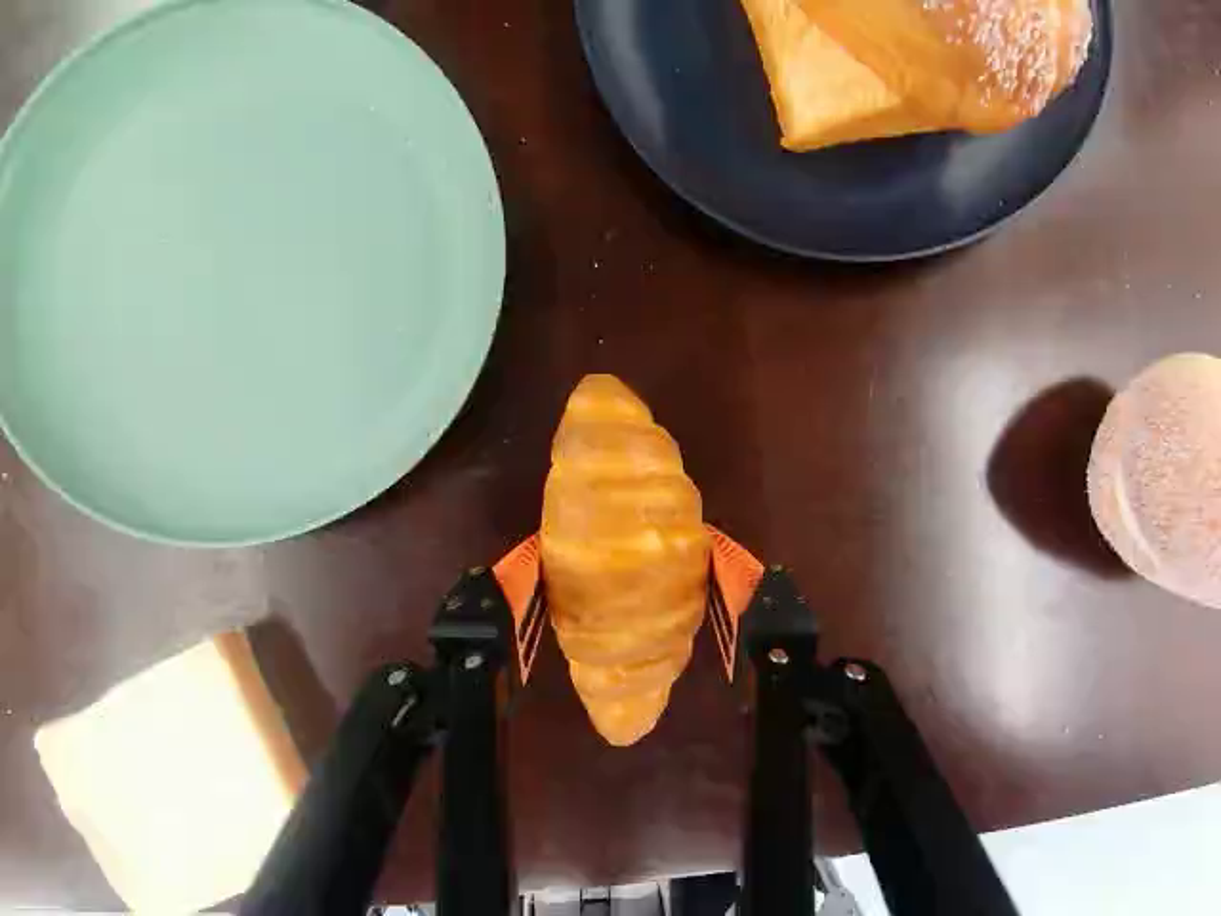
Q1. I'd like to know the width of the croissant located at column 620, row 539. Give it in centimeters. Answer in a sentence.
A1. The real width of the croissant located at column 620, row 539 is roughly 5.8 cm.

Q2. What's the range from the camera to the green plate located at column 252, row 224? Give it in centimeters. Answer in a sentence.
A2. The green plate located at column 252, row 224 sits 20.0 cm from the camera.

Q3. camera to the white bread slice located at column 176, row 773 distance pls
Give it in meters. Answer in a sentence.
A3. The white bread slice located at column 176, row 773 appears at a camera distance of 0.195 m.

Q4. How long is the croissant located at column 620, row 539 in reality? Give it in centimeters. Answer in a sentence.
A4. At full length, the croissant located at column 620, row 539 measures close to 13.7 cm.

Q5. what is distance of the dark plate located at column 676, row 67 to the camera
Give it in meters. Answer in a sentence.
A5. The distance from the camera to the dark plate located at column 676, row 67 is 0.204 m.

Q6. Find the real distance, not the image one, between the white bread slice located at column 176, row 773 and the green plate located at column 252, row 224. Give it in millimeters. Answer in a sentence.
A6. The segment joining the white bread slice located at column 176, row 773 and the green plate located at column 252, row 224 has a length of 249 mm.

